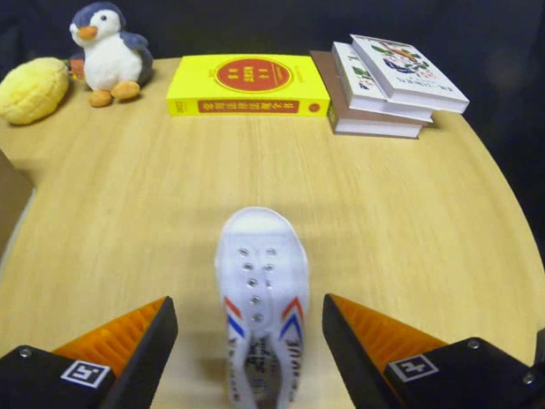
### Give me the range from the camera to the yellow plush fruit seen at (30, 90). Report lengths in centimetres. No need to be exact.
Maybe 34 cm.

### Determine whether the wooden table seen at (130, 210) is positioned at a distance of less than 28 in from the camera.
yes

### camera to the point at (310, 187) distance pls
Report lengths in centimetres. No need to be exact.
I'd estimate 36 cm.

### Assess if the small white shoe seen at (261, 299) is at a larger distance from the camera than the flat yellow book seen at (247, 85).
no

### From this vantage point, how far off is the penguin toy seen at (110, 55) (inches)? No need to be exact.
15 in from the camera.

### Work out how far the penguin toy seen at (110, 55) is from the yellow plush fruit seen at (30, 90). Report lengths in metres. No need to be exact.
roughly 0.17 m

